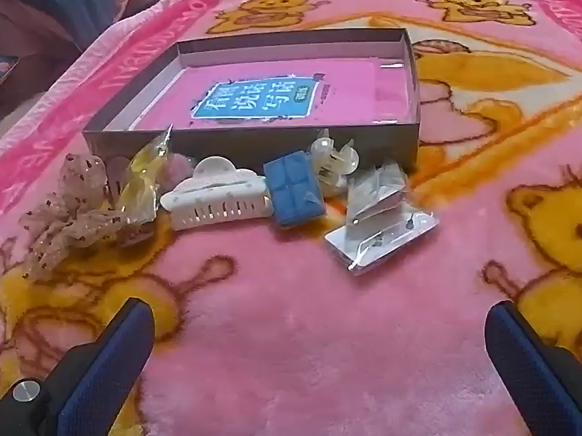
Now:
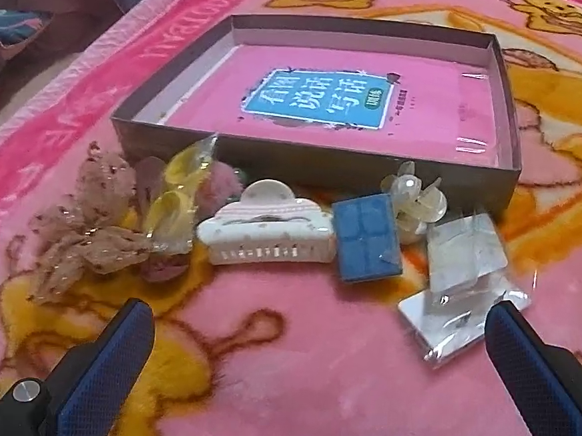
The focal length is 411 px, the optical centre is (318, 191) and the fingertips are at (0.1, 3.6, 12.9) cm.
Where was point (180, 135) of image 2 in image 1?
[141, 138]
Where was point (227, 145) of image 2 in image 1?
[179, 137]
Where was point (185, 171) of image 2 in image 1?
[147, 160]
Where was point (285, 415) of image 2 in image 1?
[241, 336]
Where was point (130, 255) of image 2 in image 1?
[107, 224]
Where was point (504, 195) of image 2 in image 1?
[410, 148]
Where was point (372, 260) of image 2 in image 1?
[298, 202]
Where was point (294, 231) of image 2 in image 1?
[236, 190]
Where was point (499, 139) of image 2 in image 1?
[410, 110]
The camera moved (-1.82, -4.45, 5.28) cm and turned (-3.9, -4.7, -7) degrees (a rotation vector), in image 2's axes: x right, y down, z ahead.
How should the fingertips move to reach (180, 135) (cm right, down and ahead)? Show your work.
In image 1: (141, 138)
Lens distortion: too large to triangulate
Depth by eye ≈ 27.5 cm
Right of the camera ≈ -9.7 cm
Down from the camera ≈ -3.9 cm
Offset = (right, down, depth) - fingertips = (-9.7, -3.9, 27.5) - (0.1, 3.6, 12.9) = (-9.8, -7.5, 14.6) cm
Between the fingers? no
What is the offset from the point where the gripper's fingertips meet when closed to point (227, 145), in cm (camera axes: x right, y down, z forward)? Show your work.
In image 1: (179, 137)
Lens distortion: small
Corrected for the turn = (179, 137) rotated by (3.9, 4.7, 7) degrees = (223, 95)
Shift in y = 95 - 145 = -50 px
Pixels from centre = 95 - 191 = -96 px
Depth = (focal length * move down - pixels from centre * move ahead) / shift = (411 * (-4.45) - (-96) * 5.28) / (-50) = (-1828.95 - (-506.88)) / (-50) = -1322.07 / (-50) = 26.4 cm
Right of the camera ≈ -6.0 cm
Down from the camera ≈ -3.1 cm
Offset = (right, down, depth) - fingertips = (-6.0, -3.1, 26.4) - (0.1, 3.6, 12.9) = (-6.1, -6.7, 13.5) cm
Between the fingers? no
